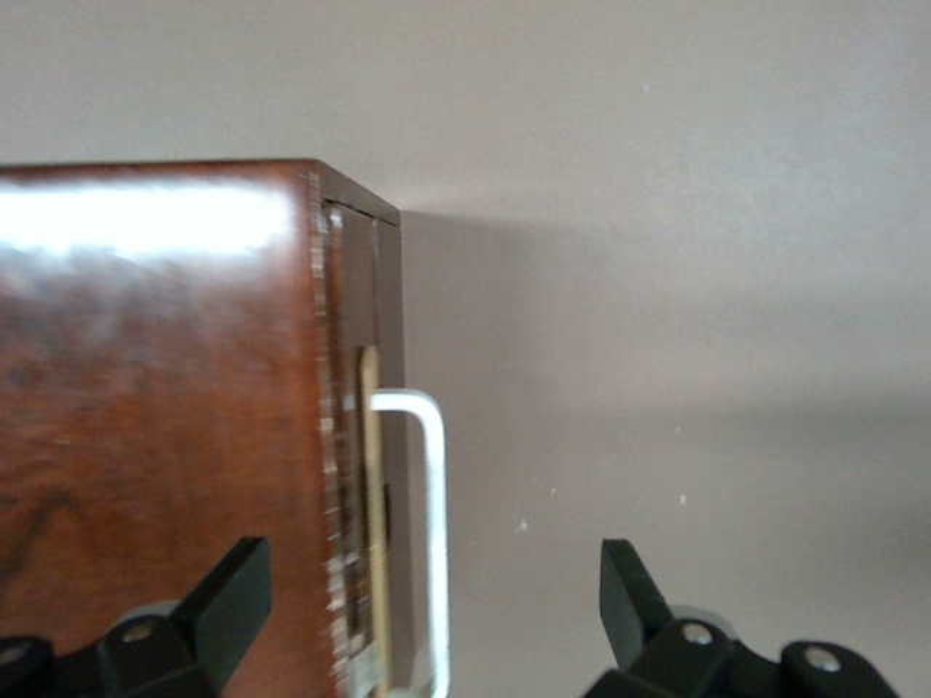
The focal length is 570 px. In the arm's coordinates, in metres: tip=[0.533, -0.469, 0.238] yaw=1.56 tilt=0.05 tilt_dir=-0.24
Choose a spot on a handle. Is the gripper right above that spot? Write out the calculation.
Handle: pixel (415, 403)
Where the gripper would land: (460, 393)
Gap right in the image ≈ -0.014 m
Gap up in the image ≈ 0.029 m
Image right, in the arm's axes = (cos(yaw), sin(yaw)) = (cos(1.56), sin(1.56)) = (0.011, 1.000)
Image up, in the arm's axes = (-sin(yaw), cos(yaw)) = (-1.000, 0.011)
Move = gap right × image right + gap up × image up = -0.014 × (0.011, 1.000) + 0.029 × (-1.000, 0.011) = (-0.029, -0.014) m
Target = tip + move = (0.533, -0.469) + (-0.029, -0.014) = (0.504, -0.483) m
Distance to move = √((-0.029)² + (-0.014)²) = 0.032 m
Lined up (within 0.02 m)? 0.032 ≥ 0.02, so no
